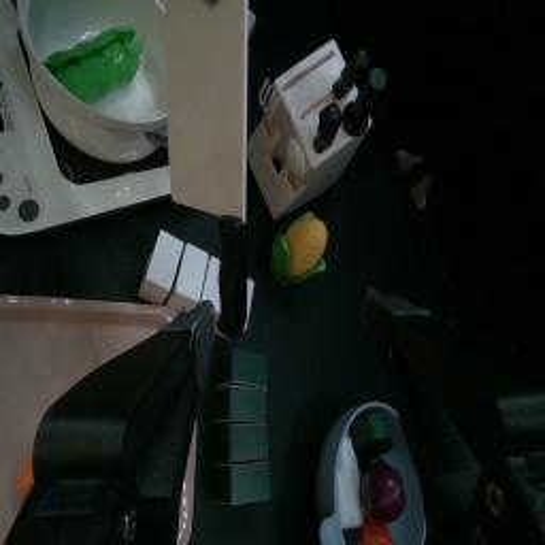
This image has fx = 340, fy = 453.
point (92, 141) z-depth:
24.8 cm.
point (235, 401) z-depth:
27.8 cm.
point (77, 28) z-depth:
26.9 cm.
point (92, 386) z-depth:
8.2 cm.
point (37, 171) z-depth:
24.5 cm.
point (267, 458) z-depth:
28.0 cm.
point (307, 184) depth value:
34.2 cm.
